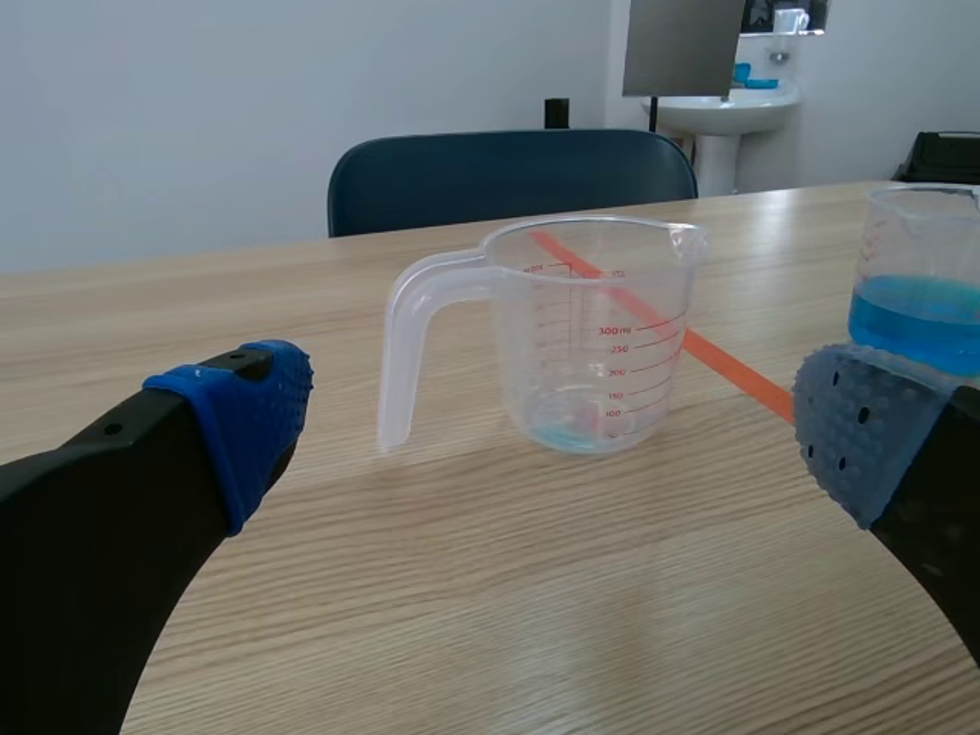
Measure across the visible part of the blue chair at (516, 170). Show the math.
True span ≈ 42.2 cm
Opposite edges: (328, 191), (681, 153)
Span in pixels = √((681 - 328)² + (191 - 153)²) = 355 px
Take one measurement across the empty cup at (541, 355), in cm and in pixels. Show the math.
True span ≈ 10.1 cm
Opposite edges: (540, 442), (543, 217)
Span in pixels = √((543 - 540)² + (442 - 217)²) = 225 px
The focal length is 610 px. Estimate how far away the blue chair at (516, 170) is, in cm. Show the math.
Depth = focal length × true span / span in pixels = 610 × 42.2 / 355 = 72.5 cm
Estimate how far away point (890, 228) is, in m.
0.30
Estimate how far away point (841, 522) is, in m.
0.23
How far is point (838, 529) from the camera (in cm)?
22.3
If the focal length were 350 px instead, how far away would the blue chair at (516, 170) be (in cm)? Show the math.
Depth = focal length × true span / span in pixels = 350 × 42.2 / 355 = 41.6 cm
